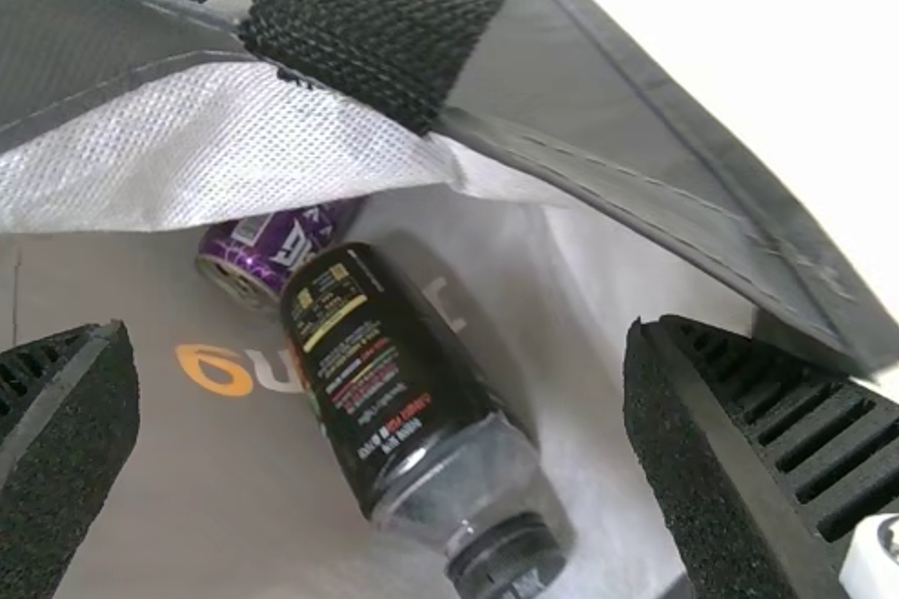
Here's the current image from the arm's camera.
* **depth of the purple can:** 32.8 cm.
* **depth reading for the dark bottle:** 26.9 cm.
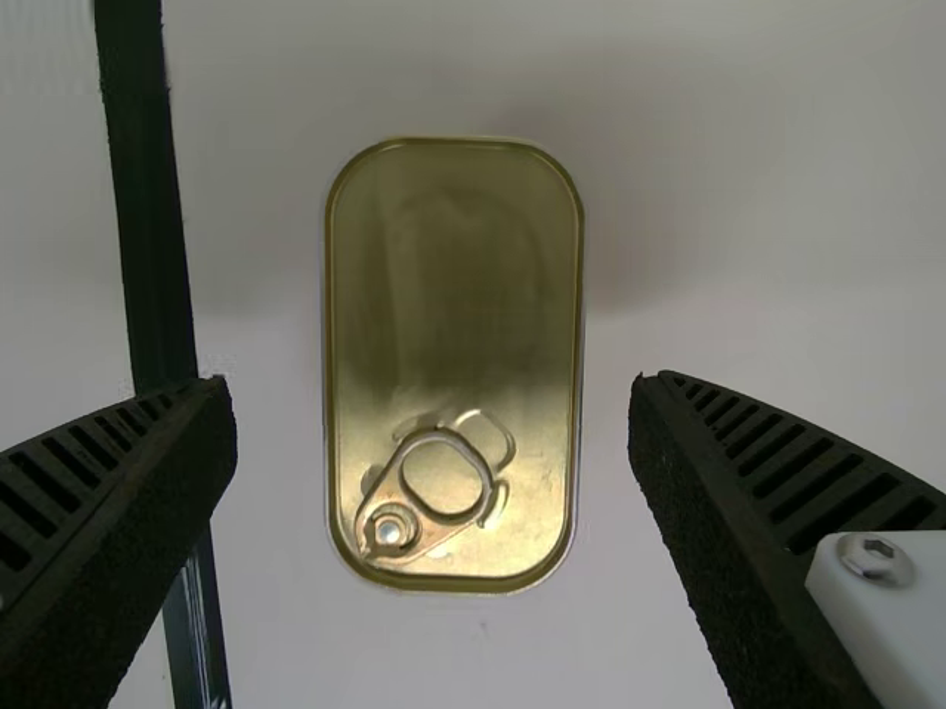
* **depth of the tin:** 12.3 cm.
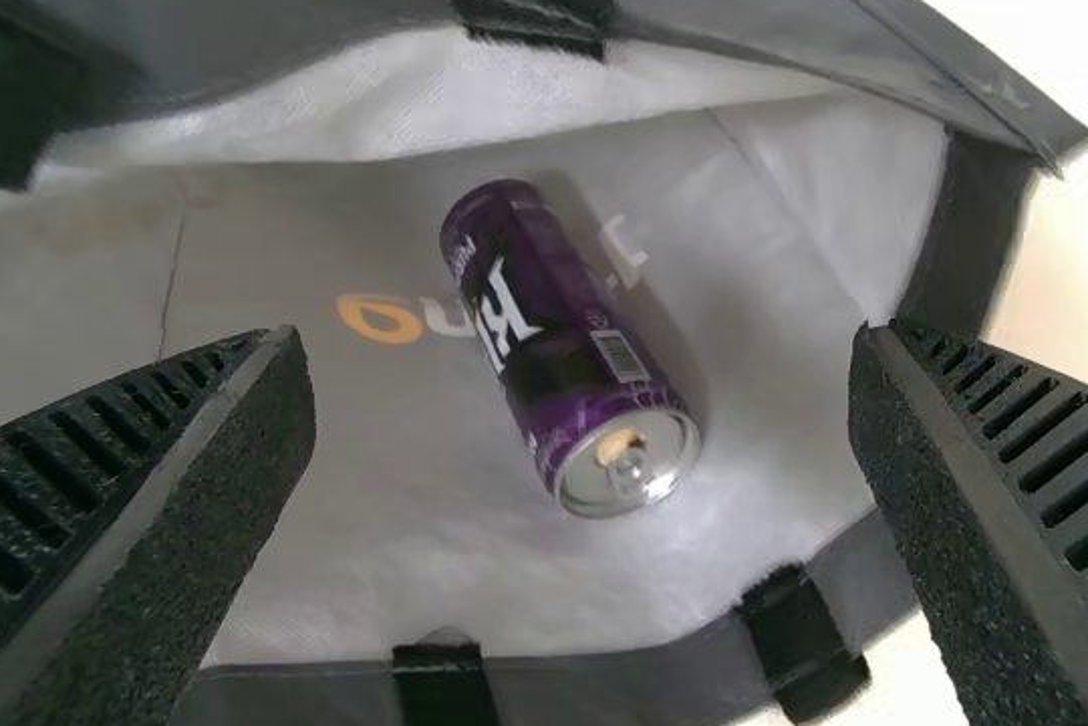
* **depth of the can:** 28.0 cm.
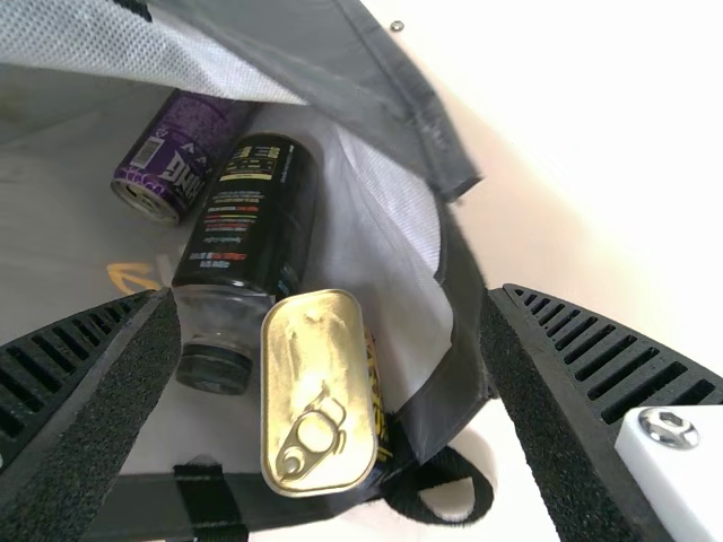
* **depth of the tin:** 21.8 cm.
